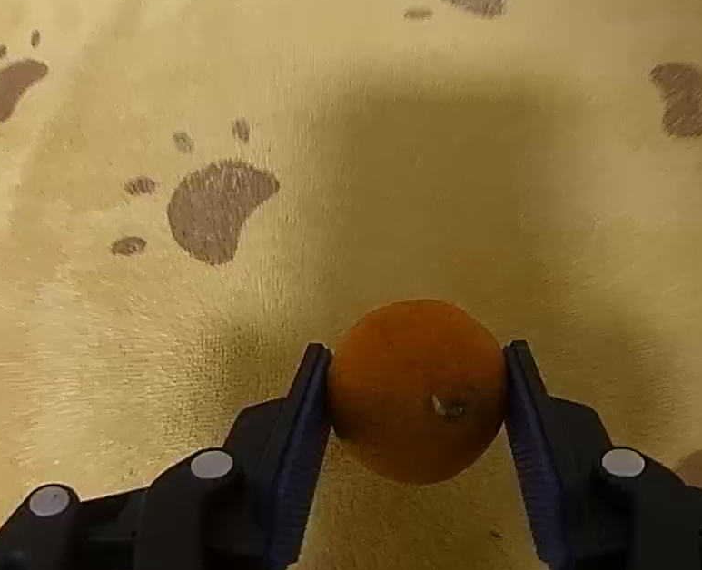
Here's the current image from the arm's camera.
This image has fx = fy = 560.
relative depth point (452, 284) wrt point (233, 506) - 3 in
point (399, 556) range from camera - 5 in
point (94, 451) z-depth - 6 in
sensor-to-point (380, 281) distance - 7 in
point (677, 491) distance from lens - 3 in
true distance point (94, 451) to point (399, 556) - 4 in
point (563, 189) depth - 7 in
